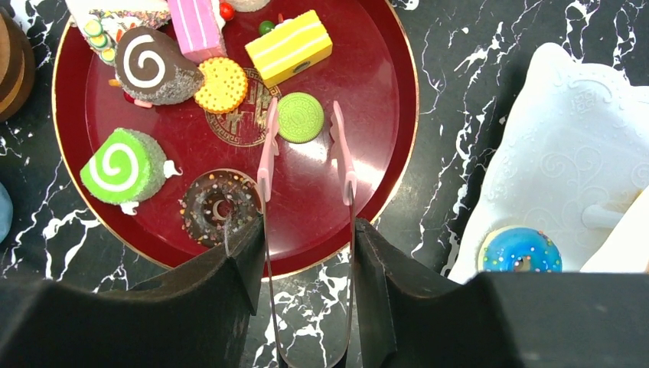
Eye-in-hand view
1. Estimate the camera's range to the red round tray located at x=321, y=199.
~11.9 inches
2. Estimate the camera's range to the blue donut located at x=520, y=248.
~11.0 inches
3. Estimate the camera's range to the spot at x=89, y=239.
~11.7 inches
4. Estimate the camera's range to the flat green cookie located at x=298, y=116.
~11.4 inches
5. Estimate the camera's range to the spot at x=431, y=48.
~12.0 inches
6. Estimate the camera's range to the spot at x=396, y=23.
~10.9 inches
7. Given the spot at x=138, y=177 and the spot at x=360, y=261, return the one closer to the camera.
The spot at x=360, y=261
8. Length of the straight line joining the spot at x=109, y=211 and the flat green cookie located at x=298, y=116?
~7.1 inches
